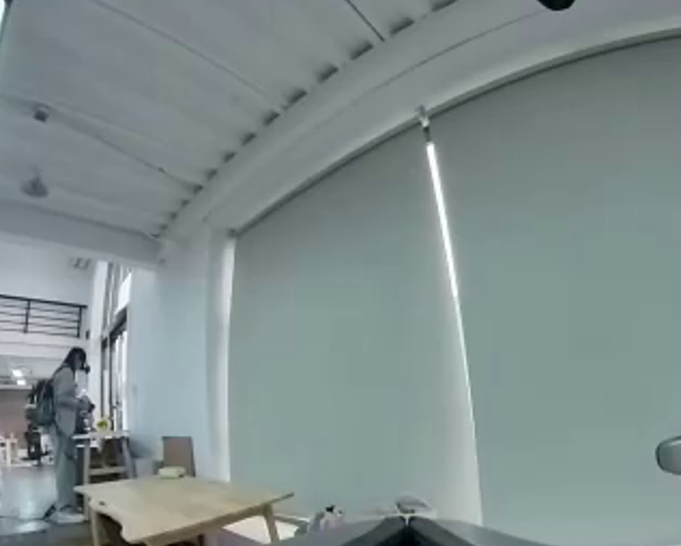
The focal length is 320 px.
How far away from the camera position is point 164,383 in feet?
8.986

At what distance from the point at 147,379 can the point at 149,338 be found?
0.419 m

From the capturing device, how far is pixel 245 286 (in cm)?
240.9

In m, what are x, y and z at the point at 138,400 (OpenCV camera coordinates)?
(-2.304, 1.293, 3.251)

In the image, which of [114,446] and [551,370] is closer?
[551,370]

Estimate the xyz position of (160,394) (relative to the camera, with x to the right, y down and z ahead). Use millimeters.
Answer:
(-1726, 1044, 2788)

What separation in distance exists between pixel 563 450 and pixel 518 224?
0.903 meters

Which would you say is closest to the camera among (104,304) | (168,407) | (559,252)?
(559,252)

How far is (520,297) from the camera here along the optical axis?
1131 millimetres

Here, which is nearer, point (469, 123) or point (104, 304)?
point (469, 123)

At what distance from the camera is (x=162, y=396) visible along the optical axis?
9.007 feet

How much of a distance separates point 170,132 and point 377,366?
6.548ft

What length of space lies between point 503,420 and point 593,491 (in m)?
0.432

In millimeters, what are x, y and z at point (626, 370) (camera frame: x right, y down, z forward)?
(959, 286, 804)

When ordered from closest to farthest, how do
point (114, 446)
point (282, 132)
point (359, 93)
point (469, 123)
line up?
point (469, 123)
point (359, 93)
point (282, 132)
point (114, 446)

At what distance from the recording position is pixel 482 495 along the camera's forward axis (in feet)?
3.341

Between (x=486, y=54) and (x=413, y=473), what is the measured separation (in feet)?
6.514

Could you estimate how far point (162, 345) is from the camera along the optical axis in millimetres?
2908

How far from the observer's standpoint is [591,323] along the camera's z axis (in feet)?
3.051

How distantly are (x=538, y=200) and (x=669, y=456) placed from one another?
128.5 cm

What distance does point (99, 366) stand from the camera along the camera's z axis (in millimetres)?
5526

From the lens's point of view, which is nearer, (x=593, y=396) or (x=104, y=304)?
(x=593, y=396)

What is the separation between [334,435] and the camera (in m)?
1.570
